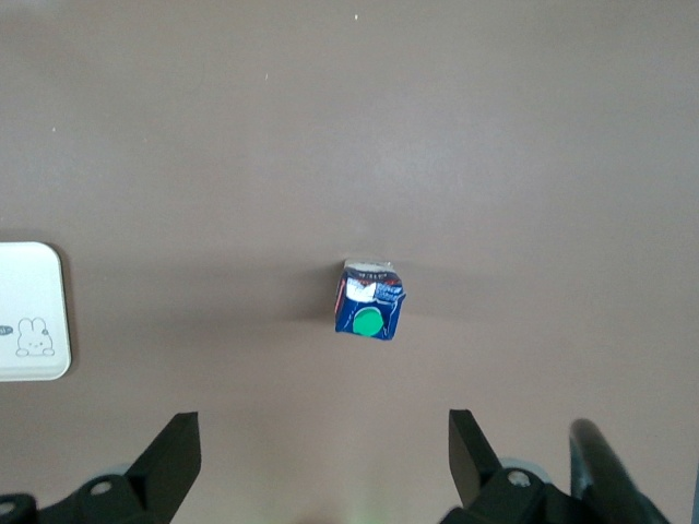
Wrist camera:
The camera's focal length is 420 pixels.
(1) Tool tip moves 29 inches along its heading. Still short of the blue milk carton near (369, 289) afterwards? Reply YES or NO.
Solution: NO.
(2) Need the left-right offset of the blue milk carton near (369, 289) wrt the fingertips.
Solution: Roughly 3.4 centimetres right for the blue milk carton near (369, 289).
